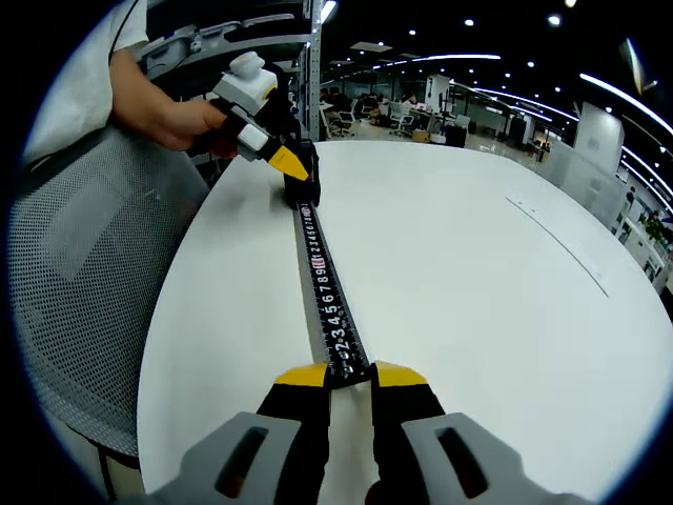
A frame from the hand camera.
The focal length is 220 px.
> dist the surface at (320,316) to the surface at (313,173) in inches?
7.6 inches
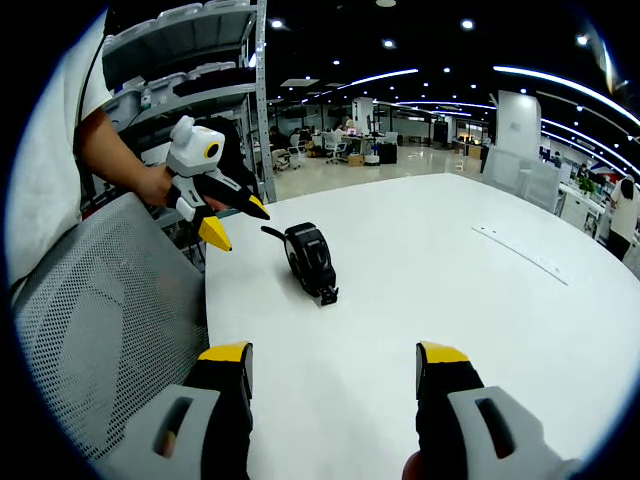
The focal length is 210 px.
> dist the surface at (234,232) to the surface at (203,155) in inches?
10.8 inches
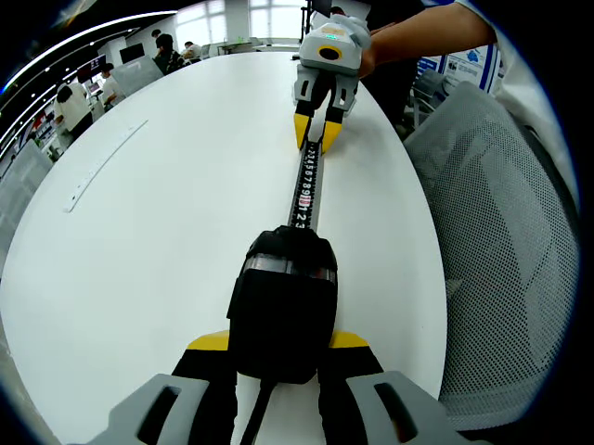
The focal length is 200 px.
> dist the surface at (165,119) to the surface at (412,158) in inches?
21.0 inches
